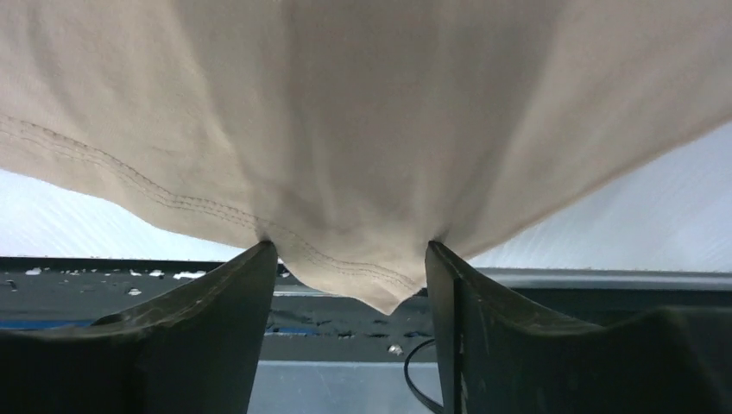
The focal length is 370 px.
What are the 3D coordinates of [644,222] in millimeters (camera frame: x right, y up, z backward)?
(104, -7, -134)

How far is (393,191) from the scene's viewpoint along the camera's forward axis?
12.0 centimetres

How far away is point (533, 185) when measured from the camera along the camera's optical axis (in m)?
0.117

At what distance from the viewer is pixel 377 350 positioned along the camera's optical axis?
23.5 cm

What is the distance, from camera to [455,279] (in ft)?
0.325

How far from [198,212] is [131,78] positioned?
0.158 feet

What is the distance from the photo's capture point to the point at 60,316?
0.695 feet

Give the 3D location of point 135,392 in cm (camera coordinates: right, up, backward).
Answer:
(-3.9, -3.2, -6.2)

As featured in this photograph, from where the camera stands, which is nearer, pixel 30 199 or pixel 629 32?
pixel 629 32

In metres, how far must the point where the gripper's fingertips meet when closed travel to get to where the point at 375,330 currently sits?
0.086

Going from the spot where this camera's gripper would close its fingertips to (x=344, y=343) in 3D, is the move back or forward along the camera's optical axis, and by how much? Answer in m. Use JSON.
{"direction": "forward", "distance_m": 0.080}

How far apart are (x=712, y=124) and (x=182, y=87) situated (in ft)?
0.458

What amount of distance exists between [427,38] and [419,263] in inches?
3.64

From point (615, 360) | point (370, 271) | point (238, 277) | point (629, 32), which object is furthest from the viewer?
point (370, 271)

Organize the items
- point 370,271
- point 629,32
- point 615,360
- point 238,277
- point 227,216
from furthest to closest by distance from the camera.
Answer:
point 370,271
point 227,216
point 238,277
point 629,32
point 615,360

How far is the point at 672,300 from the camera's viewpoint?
175mm

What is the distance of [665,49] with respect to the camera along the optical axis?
0.267ft

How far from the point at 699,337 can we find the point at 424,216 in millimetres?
97

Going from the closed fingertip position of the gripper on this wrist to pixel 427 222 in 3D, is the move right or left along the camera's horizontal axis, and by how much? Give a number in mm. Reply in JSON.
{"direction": "right", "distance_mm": 29}

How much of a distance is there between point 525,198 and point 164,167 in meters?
0.116

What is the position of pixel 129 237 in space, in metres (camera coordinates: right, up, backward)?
(-0.094, -0.013, -0.148)

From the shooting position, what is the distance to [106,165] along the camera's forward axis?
0.364 feet

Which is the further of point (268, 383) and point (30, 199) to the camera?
point (268, 383)

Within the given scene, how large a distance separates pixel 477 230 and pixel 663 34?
0.247ft

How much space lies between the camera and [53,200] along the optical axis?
0.427 ft

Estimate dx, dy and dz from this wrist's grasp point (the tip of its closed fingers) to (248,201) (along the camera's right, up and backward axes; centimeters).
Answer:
(-3.2, 1.9, 2.6)

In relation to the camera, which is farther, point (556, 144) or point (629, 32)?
point (556, 144)
